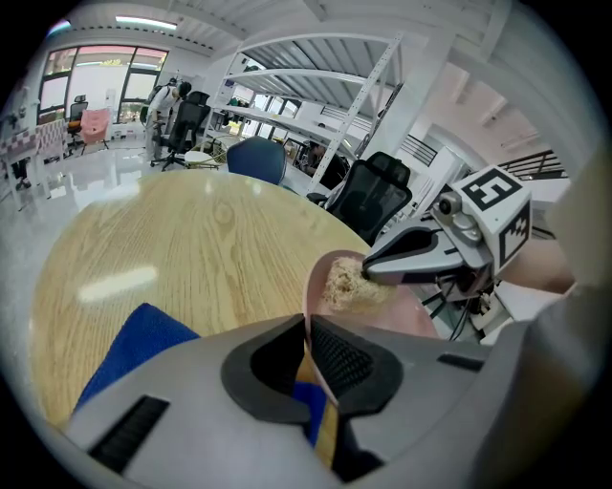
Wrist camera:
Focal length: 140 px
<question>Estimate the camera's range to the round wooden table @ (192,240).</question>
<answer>14.8 centimetres</answer>
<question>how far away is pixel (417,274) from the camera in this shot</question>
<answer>12.0 centimetres</answer>
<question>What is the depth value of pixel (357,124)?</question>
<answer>389.7 centimetres</answer>
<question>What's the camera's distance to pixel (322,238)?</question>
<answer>30.2 centimetres</answer>
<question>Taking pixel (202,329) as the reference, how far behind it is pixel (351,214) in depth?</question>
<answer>107.9 centimetres</answer>
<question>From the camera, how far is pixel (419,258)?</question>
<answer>12.3 centimetres</answer>
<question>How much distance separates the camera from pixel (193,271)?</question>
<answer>12.2 centimetres</answer>
